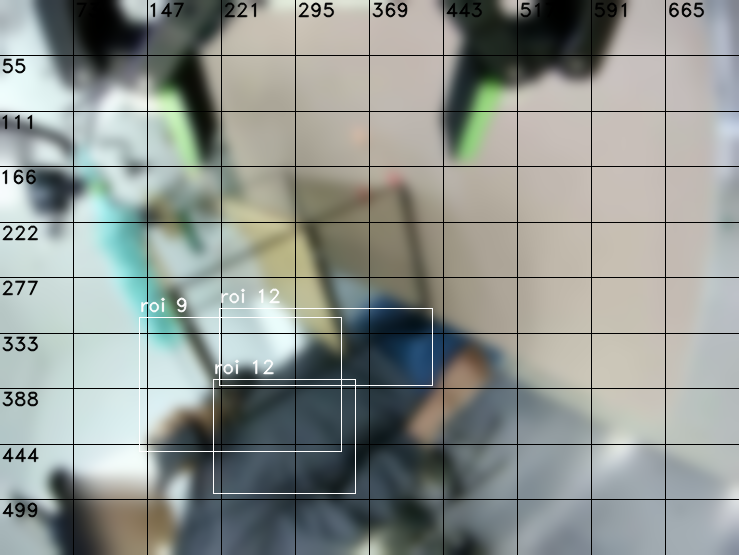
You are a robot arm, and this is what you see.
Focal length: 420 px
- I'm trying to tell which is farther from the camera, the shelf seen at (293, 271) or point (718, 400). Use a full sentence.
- Depth comparison of the shelf seen at (293, 271) and point (718, 400): the farther is point (718, 400).
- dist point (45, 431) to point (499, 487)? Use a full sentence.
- Measured in 3D, the distance from point (45, 431) to point (499, 487) is 2.91 meters.
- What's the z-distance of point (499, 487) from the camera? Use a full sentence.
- Relative to the camera, point (499, 487) sits at a depth of 2.19 meters.
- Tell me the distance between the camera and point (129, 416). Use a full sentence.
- Point (129, 416) appears at a camera distance of 2.15 meters.
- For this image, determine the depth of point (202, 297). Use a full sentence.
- The distance between the camera and point (202, 297) comes out to 3.04 meters.
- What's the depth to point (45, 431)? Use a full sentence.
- The camera is separated from point (45, 431) by 2.00 meters.
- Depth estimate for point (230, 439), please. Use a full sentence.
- The distance between the camera and point (230, 439) comes out to 0.69 meters.
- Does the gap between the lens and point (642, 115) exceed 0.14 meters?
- Yes.
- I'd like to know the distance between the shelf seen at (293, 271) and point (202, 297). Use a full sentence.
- The actual distance between the shelf seen at (293, 271) and point (202, 297) is close to 2.72 meters.
